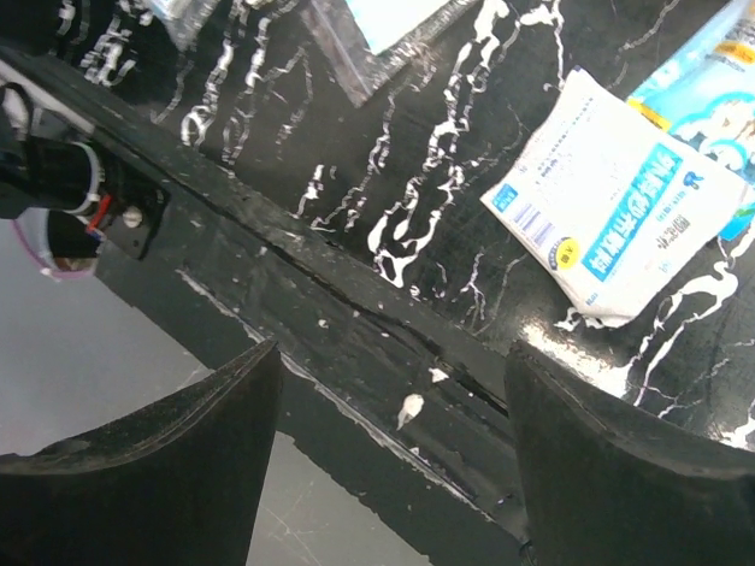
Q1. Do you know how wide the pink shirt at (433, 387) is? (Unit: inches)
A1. I can't find the pink shirt in this picture.

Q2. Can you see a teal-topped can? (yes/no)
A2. no

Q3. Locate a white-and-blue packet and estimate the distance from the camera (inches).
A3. (621, 193), 10.5 in

